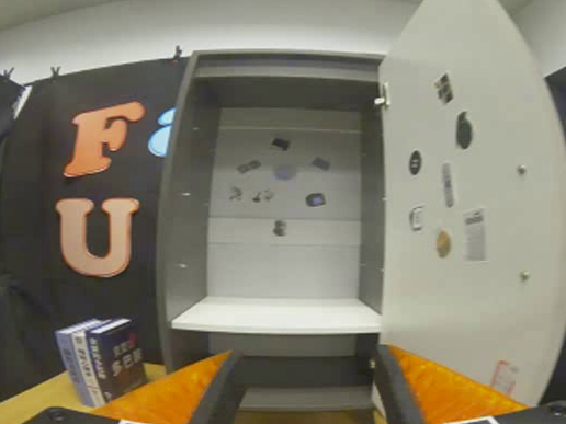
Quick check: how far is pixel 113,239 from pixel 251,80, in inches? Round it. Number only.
27
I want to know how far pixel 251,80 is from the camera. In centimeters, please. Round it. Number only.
67
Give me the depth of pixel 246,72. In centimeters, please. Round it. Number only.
65
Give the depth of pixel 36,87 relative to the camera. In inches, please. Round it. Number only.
43
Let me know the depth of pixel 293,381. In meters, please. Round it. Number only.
0.70
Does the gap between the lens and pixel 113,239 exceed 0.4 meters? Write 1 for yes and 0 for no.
1
